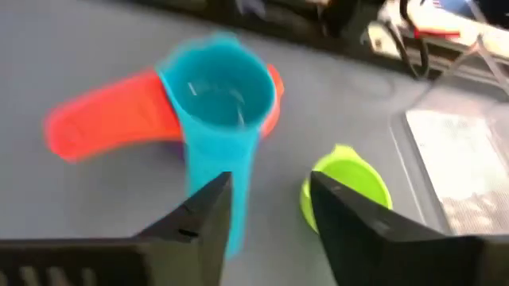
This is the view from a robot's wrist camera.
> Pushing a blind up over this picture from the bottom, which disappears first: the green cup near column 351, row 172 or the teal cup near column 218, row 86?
the green cup
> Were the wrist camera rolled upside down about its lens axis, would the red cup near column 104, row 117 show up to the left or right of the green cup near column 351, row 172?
right
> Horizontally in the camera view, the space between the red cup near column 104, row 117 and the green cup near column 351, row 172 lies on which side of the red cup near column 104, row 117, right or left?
right
